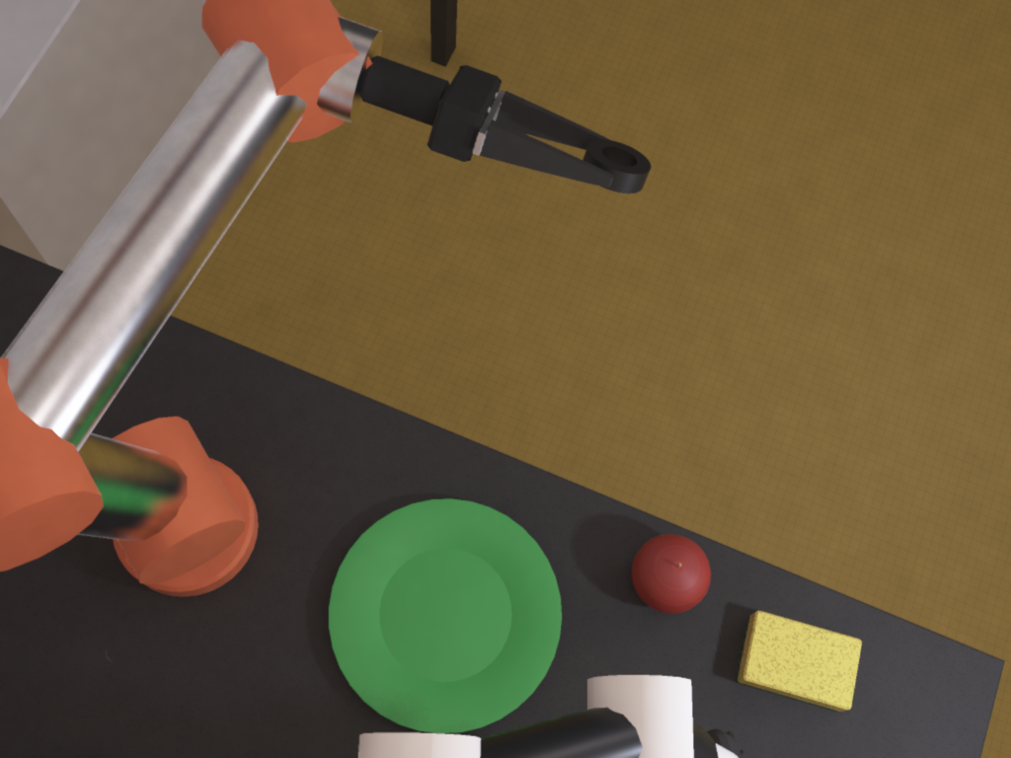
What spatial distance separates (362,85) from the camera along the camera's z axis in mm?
977

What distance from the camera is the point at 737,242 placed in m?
2.222

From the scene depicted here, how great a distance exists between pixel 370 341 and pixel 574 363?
1.214 ft

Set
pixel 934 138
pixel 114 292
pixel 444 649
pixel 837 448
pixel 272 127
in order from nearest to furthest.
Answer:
pixel 114 292
pixel 272 127
pixel 444 649
pixel 837 448
pixel 934 138

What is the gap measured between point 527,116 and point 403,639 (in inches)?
20.30

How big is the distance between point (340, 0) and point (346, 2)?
13 mm

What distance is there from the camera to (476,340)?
6.961 feet

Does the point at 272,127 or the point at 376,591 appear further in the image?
the point at 376,591

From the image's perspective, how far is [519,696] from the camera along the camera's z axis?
1126mm

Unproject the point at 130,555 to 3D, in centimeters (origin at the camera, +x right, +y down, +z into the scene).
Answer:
(-32.8, 15.4, 102.2)

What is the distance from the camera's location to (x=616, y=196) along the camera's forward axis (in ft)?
7.352

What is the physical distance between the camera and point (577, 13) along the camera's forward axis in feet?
7.818

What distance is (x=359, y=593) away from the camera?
45.42 inches

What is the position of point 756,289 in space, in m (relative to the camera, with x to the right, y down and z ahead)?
(0.472, -0.168, 2.190)

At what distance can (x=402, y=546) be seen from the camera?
3.852 feet

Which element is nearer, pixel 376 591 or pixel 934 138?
pixel 376 591

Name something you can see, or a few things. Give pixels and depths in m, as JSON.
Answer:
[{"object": "plate", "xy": [444, 616], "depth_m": 1.157}]

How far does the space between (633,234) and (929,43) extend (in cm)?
78.2
